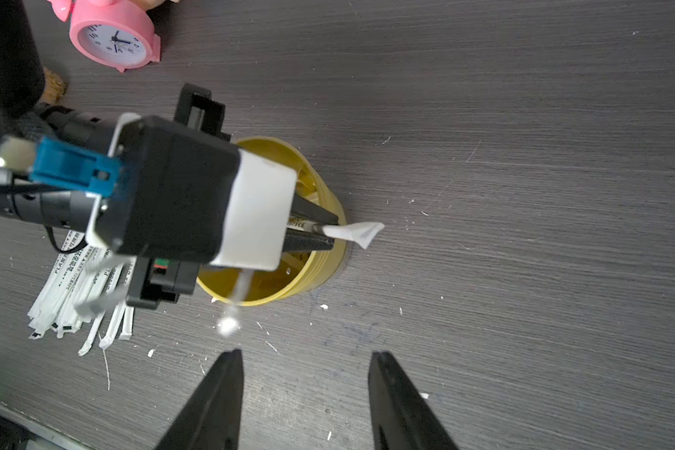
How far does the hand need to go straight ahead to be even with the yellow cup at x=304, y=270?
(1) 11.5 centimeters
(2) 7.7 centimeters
1
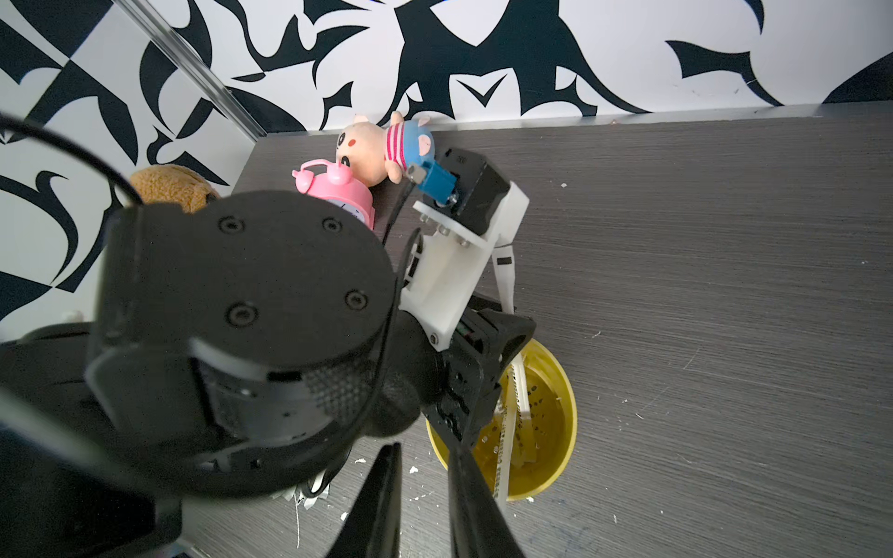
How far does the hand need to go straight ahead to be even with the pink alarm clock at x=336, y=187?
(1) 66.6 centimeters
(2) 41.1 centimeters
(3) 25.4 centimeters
2
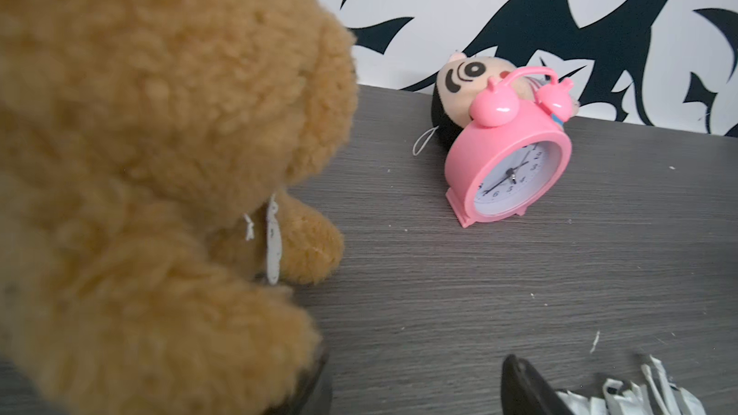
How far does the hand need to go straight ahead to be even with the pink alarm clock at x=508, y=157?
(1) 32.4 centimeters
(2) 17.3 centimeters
2
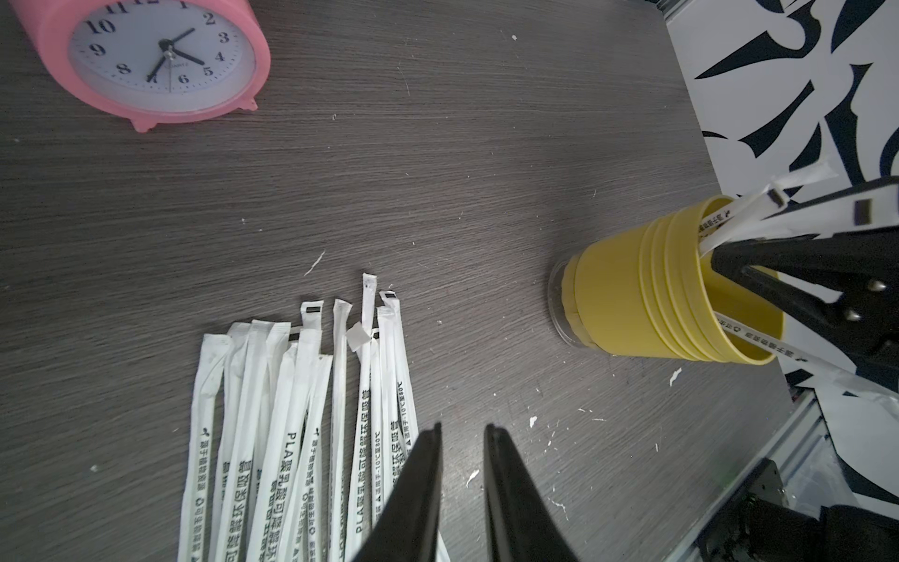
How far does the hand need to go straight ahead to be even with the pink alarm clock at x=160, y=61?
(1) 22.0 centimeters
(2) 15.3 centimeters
2
